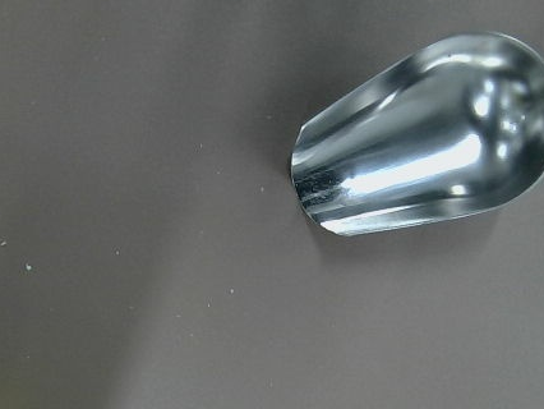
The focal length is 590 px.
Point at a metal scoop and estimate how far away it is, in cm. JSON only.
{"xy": [452, 132], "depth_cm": 32.9}
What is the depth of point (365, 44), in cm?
34.9
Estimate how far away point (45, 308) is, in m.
0.34
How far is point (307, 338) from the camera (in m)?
0.35
